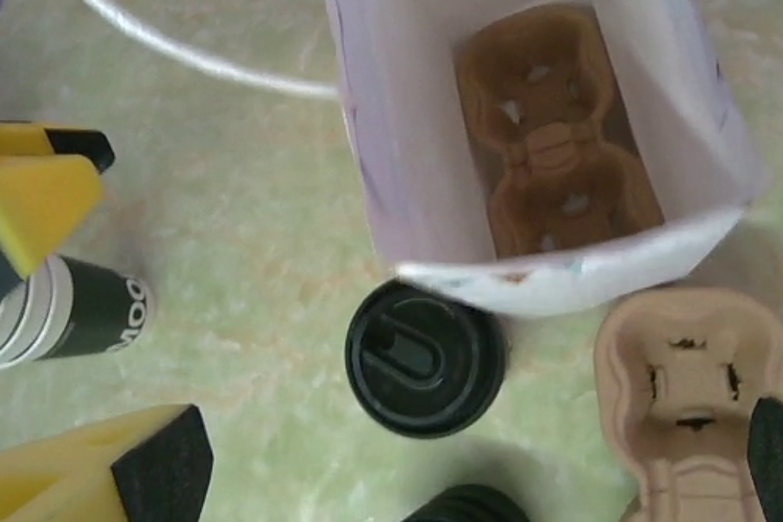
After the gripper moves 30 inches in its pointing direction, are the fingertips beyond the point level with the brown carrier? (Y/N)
Y.

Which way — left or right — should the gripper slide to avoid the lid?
Right.

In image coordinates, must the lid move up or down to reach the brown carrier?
Up.

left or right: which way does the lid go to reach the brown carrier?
Right.

